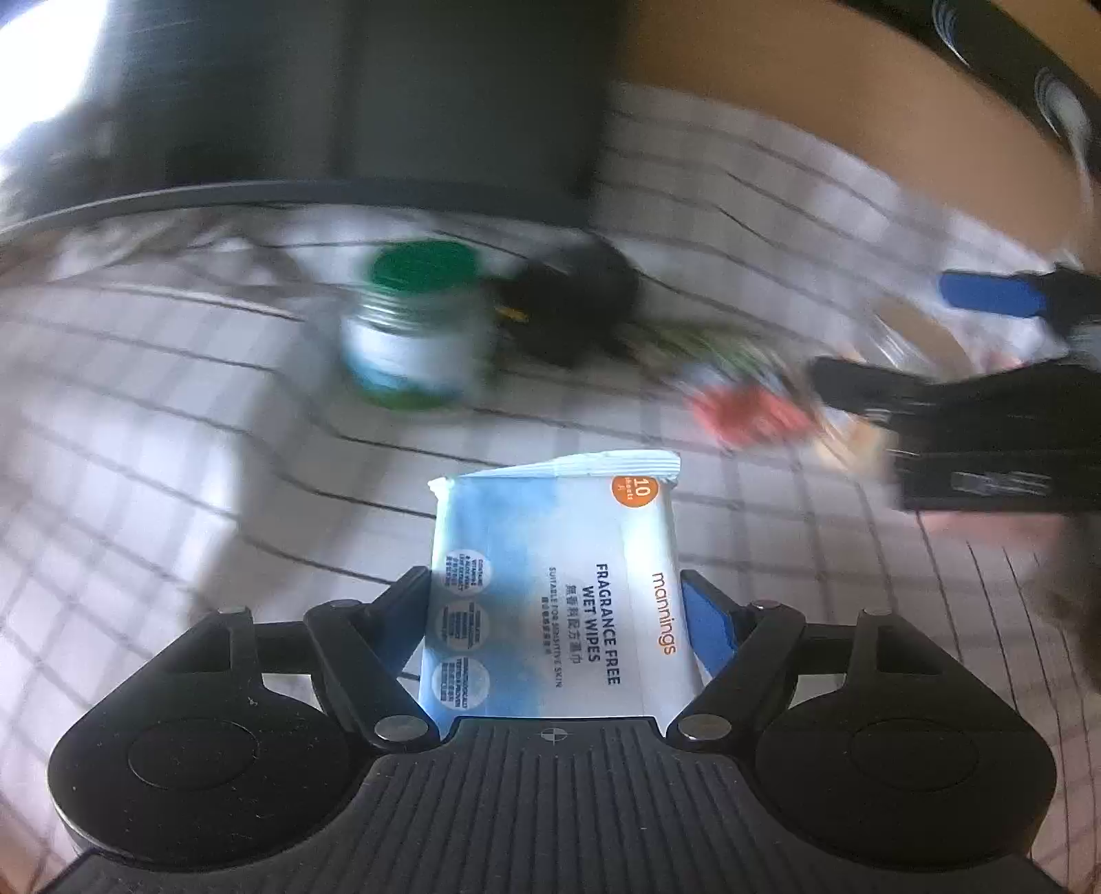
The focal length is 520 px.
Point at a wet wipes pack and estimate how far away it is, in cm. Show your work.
Position in the image: (556, 613)
Opposite edges: (431, 594), (679, 590)
Span in the image = √((679 - 431)² + (594 - 590)²) = 248 px
Real span ≈ 6.3 cm
Depth = focal length × real span / span in the image = 520 × 6.3 / 248 = 13.2 cm
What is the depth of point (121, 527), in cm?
19.1
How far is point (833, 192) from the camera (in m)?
0.328
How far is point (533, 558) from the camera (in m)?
0.131
